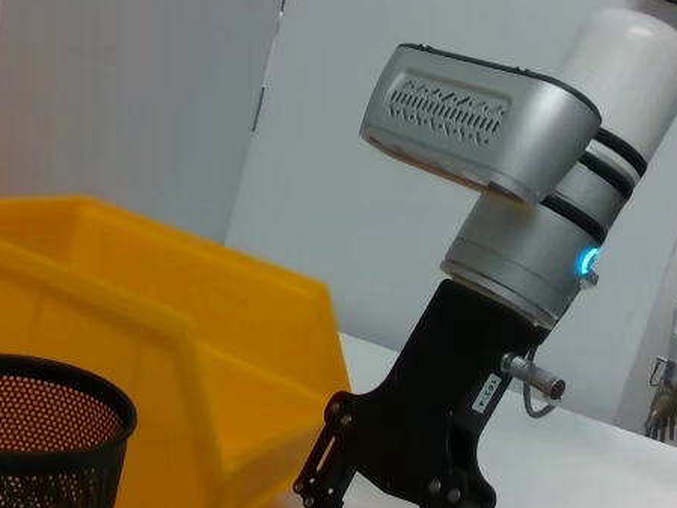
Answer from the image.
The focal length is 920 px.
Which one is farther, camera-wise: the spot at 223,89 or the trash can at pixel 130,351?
the spot at 223,89
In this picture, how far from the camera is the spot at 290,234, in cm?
around 90.2 centimeters
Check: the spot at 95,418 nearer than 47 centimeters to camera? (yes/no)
yes
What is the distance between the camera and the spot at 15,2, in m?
around 0.521 meters
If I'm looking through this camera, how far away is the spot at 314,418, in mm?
around 484 millimeters
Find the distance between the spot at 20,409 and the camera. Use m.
around 0.355 meters
